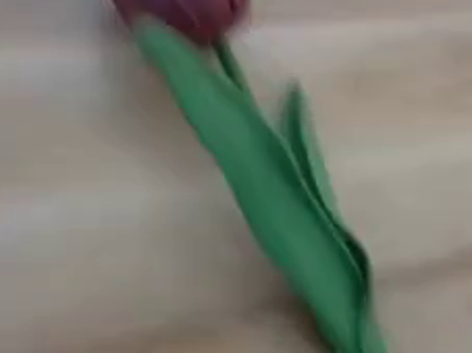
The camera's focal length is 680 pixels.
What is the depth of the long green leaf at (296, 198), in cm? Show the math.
Physical size ~ 2.3 cm
Edges: (249, 228), (322, 183)
Size in the image = sqrt((322 - 249)**2 + (228 - 183)**2) = 86 px
Depth = focal length * physical size / size in the image = 680 * 2.3 / 86 = 18.2 cm
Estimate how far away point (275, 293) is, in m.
0.182
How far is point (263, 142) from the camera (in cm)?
16.5
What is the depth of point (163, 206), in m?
0.180
